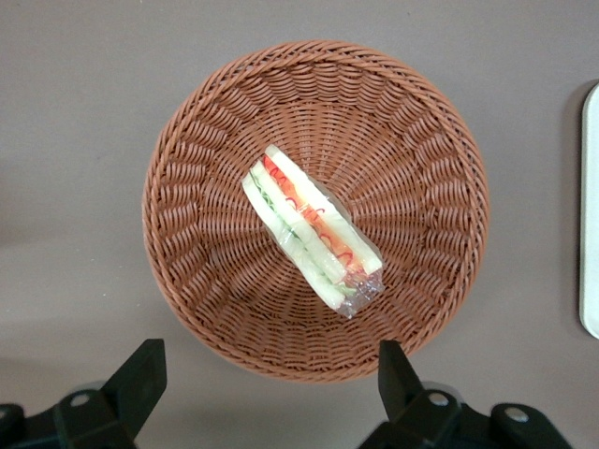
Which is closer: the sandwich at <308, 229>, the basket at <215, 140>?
I'd say the sandwich.

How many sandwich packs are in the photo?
Just one

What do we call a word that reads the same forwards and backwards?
It is called a palindrome.

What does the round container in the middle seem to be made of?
It seems to be made of woven wicker.

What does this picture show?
A wrapped sandwich lies in a round woven basket on a grey surface, with two black gripper fingers at the bottom and part of a pale object at the right edge.

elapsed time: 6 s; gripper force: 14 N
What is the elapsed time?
6 s

